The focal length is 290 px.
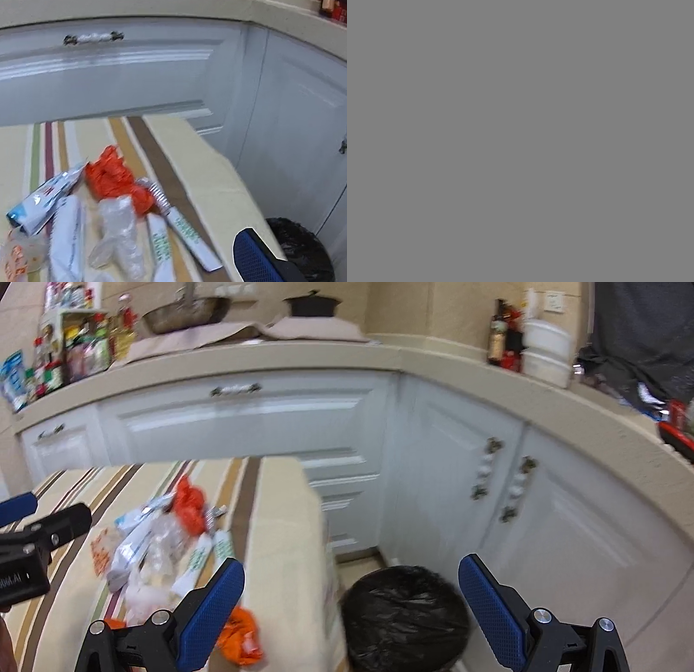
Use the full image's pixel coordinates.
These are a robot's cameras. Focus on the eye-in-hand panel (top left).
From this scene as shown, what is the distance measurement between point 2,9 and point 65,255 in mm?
424

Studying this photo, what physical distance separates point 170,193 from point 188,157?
0.271 ft

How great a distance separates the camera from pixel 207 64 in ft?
2.320

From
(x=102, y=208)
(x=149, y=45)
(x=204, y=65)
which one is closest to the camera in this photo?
(x=102, y=208)

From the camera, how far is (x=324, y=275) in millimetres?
530

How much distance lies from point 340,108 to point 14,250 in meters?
0.604

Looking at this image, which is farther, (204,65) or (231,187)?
(204,65)

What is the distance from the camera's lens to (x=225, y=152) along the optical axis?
912mm

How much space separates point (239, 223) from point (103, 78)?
16.52 inches

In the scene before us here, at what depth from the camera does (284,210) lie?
0.716m

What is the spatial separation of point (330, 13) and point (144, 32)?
2.135 ft

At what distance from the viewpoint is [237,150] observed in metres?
0.868

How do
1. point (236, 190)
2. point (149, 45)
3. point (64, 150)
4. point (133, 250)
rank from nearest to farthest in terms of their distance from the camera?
1. point (133, 250)
2. point (236, 190)
3. point (64, 150)
4. point (149, 45)

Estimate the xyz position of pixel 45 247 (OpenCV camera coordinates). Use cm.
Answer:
(-11.4, 9.8, 23.1)

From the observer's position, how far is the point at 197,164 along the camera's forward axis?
406 mm

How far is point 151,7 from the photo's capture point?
536mm

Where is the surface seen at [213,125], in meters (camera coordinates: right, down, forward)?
(0.116, -0.046, 0.833)

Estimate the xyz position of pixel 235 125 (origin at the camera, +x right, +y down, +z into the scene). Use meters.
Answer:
(0.187, -0.046, 0.852)

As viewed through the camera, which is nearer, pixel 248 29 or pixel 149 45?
pixel 149 45

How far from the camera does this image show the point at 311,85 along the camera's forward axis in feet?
1.922

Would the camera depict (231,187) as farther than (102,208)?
Yes

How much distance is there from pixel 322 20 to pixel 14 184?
2.014 ft

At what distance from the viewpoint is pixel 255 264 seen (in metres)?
0.095
